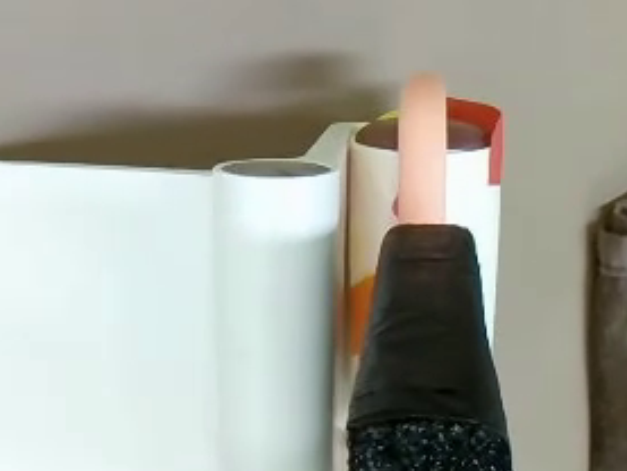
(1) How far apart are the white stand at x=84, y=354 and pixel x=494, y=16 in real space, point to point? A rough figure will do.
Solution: ~188mm.
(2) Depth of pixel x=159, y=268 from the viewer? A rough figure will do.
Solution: ~184mm.
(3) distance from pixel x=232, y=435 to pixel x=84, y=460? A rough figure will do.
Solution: ~53mm.
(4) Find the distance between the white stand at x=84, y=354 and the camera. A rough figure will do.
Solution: ~196mm.
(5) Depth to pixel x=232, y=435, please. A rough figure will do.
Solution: ~174mm.
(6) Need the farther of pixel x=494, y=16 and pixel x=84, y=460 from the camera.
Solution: Pixel x=494, y=16.
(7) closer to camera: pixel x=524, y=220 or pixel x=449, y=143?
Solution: Pixel x=449, y=143.
